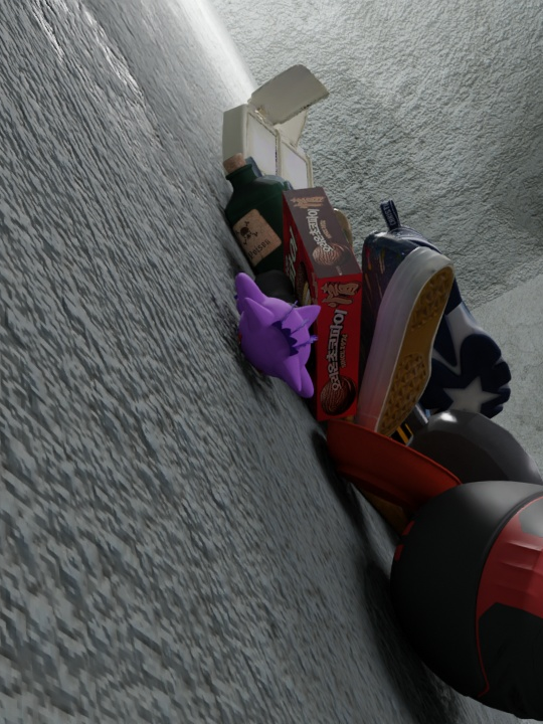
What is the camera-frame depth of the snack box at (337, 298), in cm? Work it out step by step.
Edge pixels: (303, 188), (352, 416)
Actual size parallel to the image plane ≈ 20.3 cm
Size in pixels = √((352 − 303)² + (416 − 188)²) = 233 px
Focal length ≈ 920 px
Depth = focal length × actual size / size in pixels = 920 × 20.3 / 233 = 80.2 cm
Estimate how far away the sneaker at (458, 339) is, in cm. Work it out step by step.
Edge pixels: (391, 200), (435, 413)
Actual size parallel to the image plane ≈ 24.1 cm
Size in pixels = √((435 − 391)² + (413 − 200)²) = 217 px
Depth = focal length × actual size / size in pixels = 920 × 24.1 / 217 = 102.2 cm
